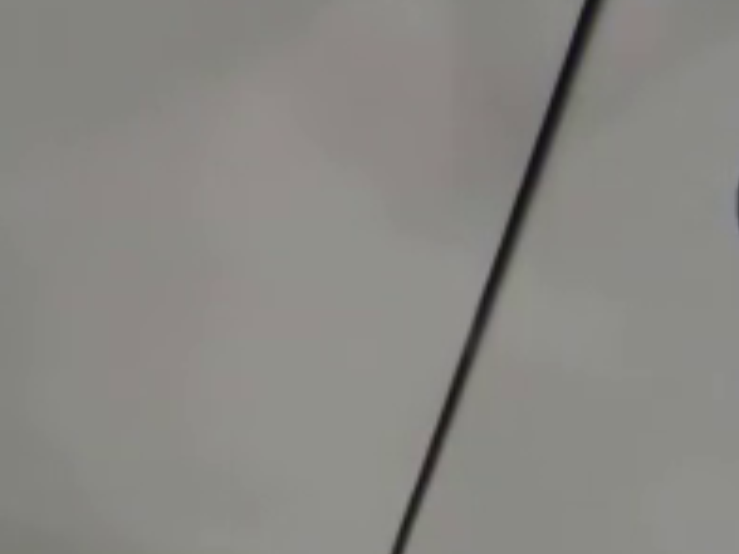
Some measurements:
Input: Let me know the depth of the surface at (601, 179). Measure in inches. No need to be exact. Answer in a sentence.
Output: From the lens, the surface at (601, 179) is about 13 inches away.
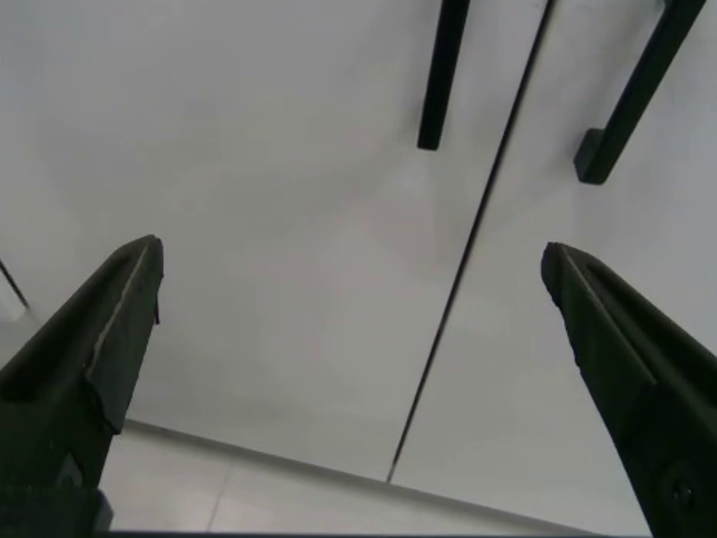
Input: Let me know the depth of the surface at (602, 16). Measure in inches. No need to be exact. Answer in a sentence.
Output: From the lens, the surface at (602, 16) is about 9 inches away.
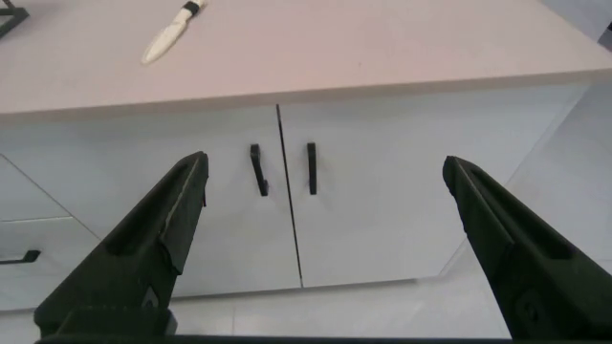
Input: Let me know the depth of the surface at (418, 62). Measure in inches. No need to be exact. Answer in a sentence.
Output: From the lens, the surface at (418, 62) is about 16 inches away.
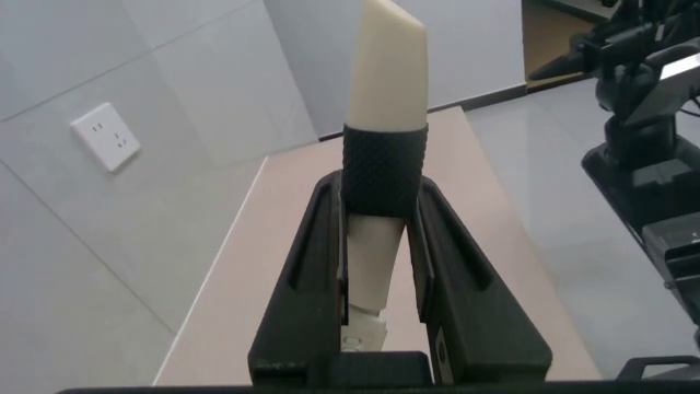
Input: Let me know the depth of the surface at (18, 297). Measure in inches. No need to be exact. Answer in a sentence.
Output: From the lens, the surface at (18, 297) is about 16 inches away.
